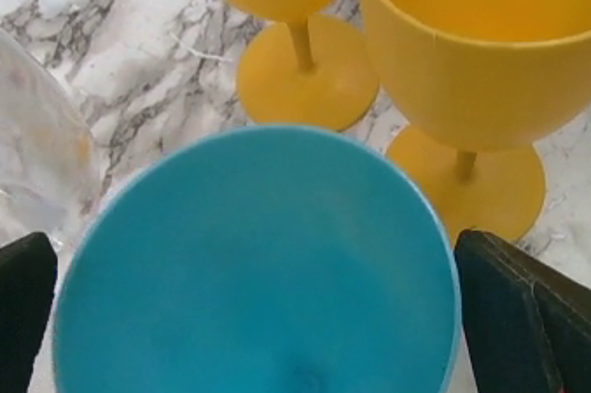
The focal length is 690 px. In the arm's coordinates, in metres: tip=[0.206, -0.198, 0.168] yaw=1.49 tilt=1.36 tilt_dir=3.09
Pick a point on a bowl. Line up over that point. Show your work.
Bowl: at (256, 329)
Where the gripper would land: (274, 287)
Error right in the picture ≈ -0.006 m
Error up in the picture ≈ -0.009 m
Picture right, in the arm's axes = (cos(yaw), sin(yaw)) = (cos(1.49), sin(1.49)) = (0.081, 0.997)
Picture up, in the arm's axes = (-sin(yaw), cos(yaw)) = (-0.997, 0.081)
Move = error right × picture right + error up × picture up = -0.006 × (0.081, 0.997) + (-0.009) × (-0.997, 0.081) = (0.008, -0.007) m
Goal = tip + move = (0.206, -0.198) + (0.008, -0.007) = (0.214, -0.205) m
Distance to move = √(0.008² + (-0.007)²) = 0.011 m
Lined up to begin with (within 0.02 m)? 0.011 < 0.02, so yes
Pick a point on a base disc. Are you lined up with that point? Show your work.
Base disc: at (500, 198)
Where the gripper would land: (274, 287)
Error right in the picture ≈ 0.084 m
Error up in the picture ≈ 0.076 m
Picture right, in the arm's axes = (cos(yaw), sin(yaw)) = (cos(1.49), sin(1.49)) = (0.081, 0.997)
Picture up, in the arm's axes = (-sin(yaw), cos(yaw)) = (-0.997, 0.081)
Move = error right × picture right + error up × picture up = 0.084 × (0.081, 0.997) + 0.076 × (-0.997, 0.081) = (-0.069, 0.090) m
Goal = tip + move = (0.206, -0.198) + (-0.069, 0.090) = (0.137, -0.108) m
Distance to move = √((-0.069)² + 0.090²) = 0.113 m
Lined up (within 0.02 m)? 0.113 ≥ 0.02, so no
